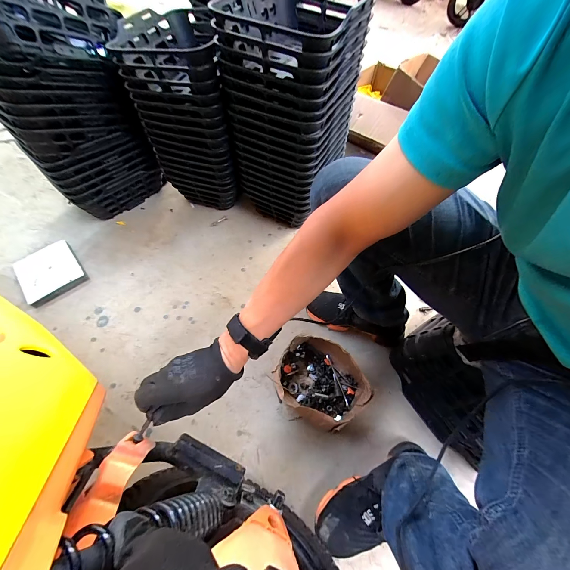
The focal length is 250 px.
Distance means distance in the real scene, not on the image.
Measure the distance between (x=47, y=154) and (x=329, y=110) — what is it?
0.752m

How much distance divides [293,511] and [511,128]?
26.11 inches

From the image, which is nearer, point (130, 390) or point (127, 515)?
point (127, 515)

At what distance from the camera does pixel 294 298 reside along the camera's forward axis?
1.129ft

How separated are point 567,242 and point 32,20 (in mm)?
1028

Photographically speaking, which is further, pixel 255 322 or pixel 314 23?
pixel 314 23

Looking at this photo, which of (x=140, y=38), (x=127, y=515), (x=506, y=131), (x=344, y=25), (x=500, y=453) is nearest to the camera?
(x=506, y=131)

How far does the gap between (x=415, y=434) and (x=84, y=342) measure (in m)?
0.875

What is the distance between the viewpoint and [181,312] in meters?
0.730

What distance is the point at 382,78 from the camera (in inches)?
48.19

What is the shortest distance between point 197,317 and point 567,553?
714 millimetres

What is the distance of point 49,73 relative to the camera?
598mm

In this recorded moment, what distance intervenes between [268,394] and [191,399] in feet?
1.096

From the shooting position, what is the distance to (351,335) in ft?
2.278

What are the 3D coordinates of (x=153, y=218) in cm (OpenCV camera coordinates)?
(-47.4, -24.1, 91.1)

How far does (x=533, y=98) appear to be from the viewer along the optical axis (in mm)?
158

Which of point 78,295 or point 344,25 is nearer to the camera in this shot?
point 344,25

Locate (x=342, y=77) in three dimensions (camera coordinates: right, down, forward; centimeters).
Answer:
(12.8, -46.0, 55.8)

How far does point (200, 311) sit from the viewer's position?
28.88 inches

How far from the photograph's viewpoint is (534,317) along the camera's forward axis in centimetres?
29.9

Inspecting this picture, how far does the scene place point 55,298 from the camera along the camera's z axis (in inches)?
29.12

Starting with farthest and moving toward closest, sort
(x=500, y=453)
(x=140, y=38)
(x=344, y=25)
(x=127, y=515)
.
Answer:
(x=140, y=38) → (x=344, y=25) → (x=500, y=453) → (x=127, y=515)

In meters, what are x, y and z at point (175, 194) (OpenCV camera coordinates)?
(-0.423, -0.347, 0.969)
